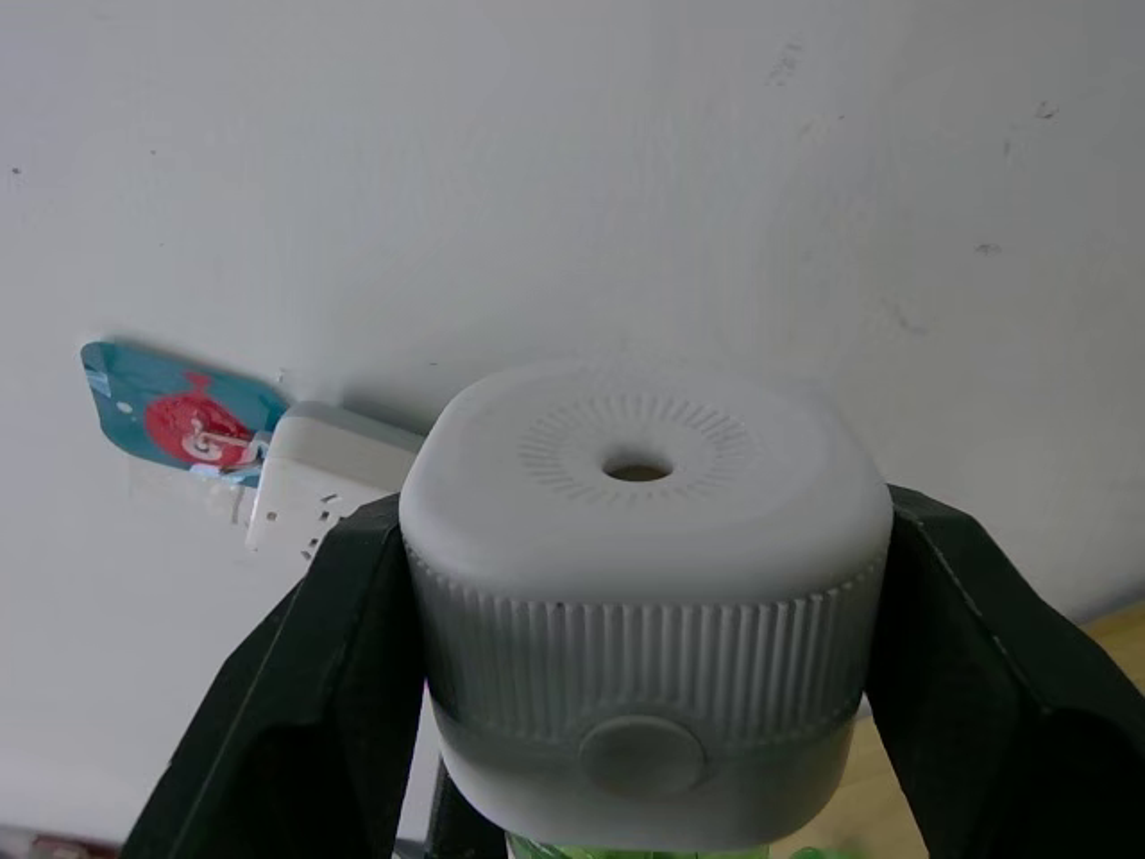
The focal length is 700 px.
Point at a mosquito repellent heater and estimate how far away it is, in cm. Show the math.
Pixel: (646, 546)
Edges: (419, 596), (873, 620)
Size in the image = sqrt((873 - 419)^2 + (620 - 596)^2) = 455 px
Real size: about 4.8 cm
Distance = focal length * real size / size in the image = 700 * 4.8 / 455 = 7.4 cm
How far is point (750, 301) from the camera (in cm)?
25.1
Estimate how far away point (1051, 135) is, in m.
0.199
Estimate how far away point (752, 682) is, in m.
0.069
